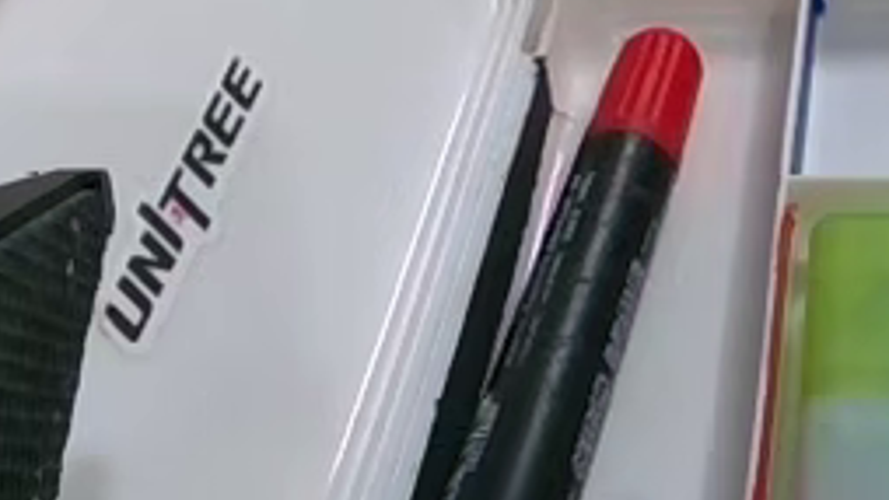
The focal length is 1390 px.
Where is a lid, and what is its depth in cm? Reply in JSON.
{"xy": [243, 5], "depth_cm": 23.3}
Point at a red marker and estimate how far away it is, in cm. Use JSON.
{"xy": [512, 494], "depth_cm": 20.1}
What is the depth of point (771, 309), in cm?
21.7
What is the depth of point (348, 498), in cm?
20.2
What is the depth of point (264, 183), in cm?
21.9
